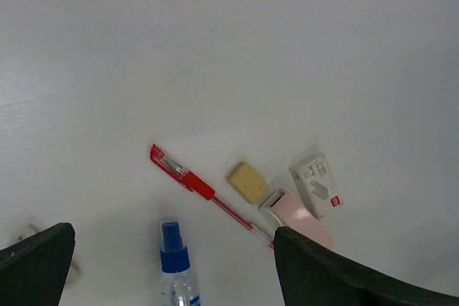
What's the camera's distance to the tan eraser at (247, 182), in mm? ~281 mm
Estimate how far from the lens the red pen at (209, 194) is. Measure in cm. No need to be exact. ~28 cm
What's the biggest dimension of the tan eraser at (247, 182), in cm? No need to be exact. ~4 cm
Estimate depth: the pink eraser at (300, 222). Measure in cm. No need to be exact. ~28 cm
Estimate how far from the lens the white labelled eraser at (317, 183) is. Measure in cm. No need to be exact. ~30 cm
